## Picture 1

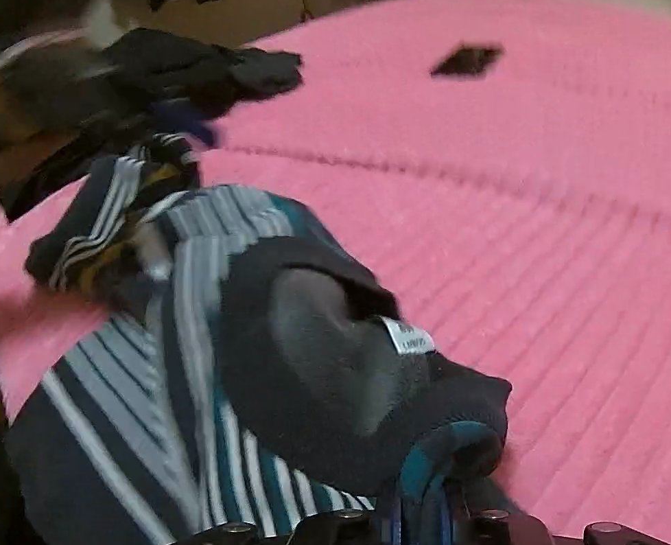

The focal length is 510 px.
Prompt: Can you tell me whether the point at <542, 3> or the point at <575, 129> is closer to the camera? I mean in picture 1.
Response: the point at <575, 129>

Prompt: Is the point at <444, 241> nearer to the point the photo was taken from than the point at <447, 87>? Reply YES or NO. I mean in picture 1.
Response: YES

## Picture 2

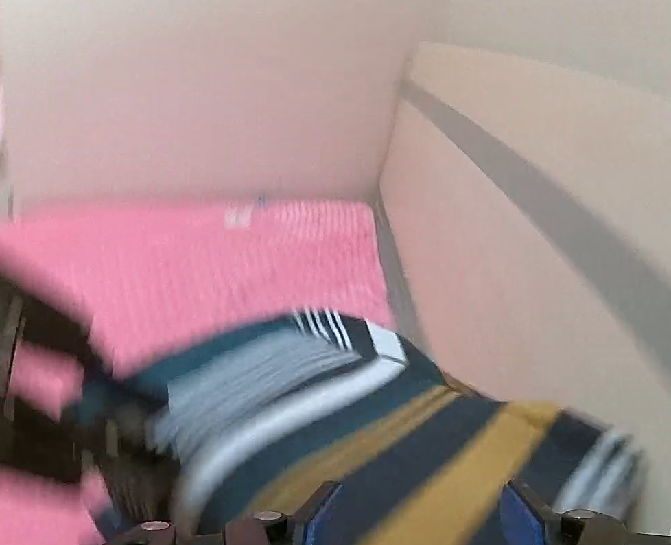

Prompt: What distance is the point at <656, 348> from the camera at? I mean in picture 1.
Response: about 244 millimetres

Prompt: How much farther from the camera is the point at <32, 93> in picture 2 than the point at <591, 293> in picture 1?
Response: 1079 millimetres

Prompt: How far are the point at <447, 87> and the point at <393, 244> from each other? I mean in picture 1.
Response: about 351 millimetres

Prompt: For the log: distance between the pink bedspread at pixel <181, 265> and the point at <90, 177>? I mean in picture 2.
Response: about 703 millimetres

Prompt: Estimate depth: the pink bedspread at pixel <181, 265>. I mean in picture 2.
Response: about 1078 millimetres

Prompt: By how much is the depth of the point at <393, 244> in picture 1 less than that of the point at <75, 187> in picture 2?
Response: 1159 millimetres

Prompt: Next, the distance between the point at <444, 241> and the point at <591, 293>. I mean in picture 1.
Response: about 109 millimetres

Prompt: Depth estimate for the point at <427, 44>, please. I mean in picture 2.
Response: about 1157 millimetres

